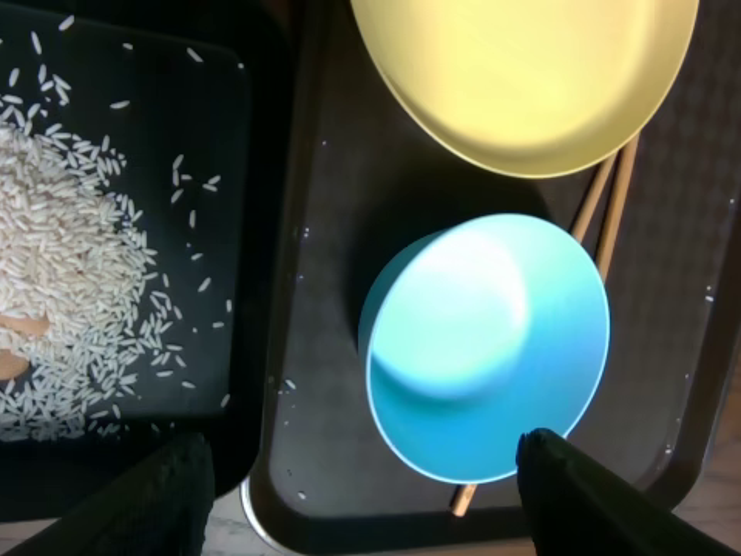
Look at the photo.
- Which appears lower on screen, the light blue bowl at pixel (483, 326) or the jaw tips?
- In the image, the jaw tips appear lower than the light blue bowl at pixel (483, 326).
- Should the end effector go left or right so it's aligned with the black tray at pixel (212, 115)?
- Hmm, left.
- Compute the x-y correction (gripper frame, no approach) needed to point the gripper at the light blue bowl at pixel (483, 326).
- Move the gripper 6.4 centimeters right and 6.5 centimeters down.
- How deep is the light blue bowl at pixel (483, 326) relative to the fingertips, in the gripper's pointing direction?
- Approximately 15.3 centimeters.
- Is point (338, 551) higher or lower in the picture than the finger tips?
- In the picture, point (338, 551) appears lower than the finger tips.
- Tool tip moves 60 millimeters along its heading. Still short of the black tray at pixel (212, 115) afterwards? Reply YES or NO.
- YES
